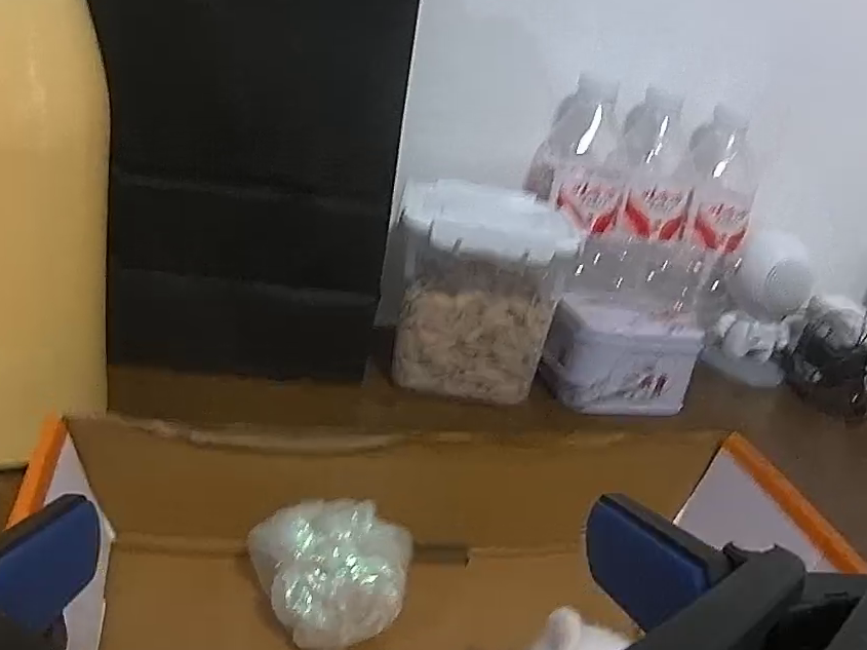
- Shove the crumpled iridescent plastic wad toward the seed jar: does it go right or left in this picture?
= right
- Would the crumpled iridescent plastic wad need a longer hook than the seed jar to pull it in to the camera?
= no
- If a flashlight at the crumpled iridescent plastic wad were aimed straight at the seed jar, which way across the photo would its beam point, left or right?
= right
